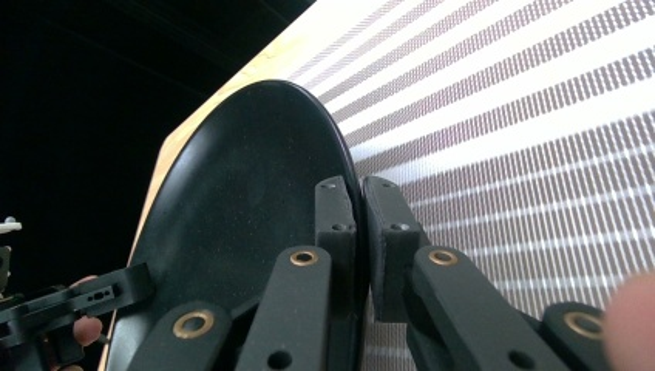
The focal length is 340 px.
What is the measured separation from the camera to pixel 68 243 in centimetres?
90.9

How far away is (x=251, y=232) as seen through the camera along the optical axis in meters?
0.18

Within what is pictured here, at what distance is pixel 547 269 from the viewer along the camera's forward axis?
112 mm

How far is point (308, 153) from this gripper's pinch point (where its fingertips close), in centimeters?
4.5

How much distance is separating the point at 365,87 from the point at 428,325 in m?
0.17

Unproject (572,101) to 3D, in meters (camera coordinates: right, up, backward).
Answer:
(0.090, 0.031, -0.122)

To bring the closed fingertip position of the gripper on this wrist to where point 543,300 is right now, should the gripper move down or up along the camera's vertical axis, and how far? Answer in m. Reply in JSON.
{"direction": "down", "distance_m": 0.032}

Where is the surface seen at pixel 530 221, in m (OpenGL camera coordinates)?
(0.073, -0.013, -0.120)

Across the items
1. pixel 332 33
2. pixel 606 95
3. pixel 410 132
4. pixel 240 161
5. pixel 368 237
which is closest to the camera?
pixel 368 237

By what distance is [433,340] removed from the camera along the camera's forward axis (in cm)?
6.5

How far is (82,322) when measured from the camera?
217 millimetres

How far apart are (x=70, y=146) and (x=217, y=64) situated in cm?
55.2

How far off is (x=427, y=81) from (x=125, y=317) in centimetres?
23.6

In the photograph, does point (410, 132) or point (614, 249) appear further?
point (410, 132)

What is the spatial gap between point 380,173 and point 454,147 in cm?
4.3

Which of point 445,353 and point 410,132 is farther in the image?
point 410,132

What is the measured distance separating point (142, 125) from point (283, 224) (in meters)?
1.07

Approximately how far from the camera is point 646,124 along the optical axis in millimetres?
105

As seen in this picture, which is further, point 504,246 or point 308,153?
point 308,153

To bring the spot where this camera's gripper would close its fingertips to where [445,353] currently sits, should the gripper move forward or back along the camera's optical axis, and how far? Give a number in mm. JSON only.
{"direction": "back", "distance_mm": 50}

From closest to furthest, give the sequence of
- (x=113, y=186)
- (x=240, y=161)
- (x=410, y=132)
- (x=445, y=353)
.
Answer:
(x=445, y=353), (x=410, y=132), (x=240, y=161), (x=113, y=186)

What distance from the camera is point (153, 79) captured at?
1.08 metres

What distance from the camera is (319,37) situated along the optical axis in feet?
0.91

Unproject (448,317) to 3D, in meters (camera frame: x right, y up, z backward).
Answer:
(0.019, -0.021, -0.053)

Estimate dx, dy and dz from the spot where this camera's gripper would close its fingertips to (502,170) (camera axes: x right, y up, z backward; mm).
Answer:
(61, 12, -21)

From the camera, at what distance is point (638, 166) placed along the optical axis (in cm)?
10.3

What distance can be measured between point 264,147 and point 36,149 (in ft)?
3.28
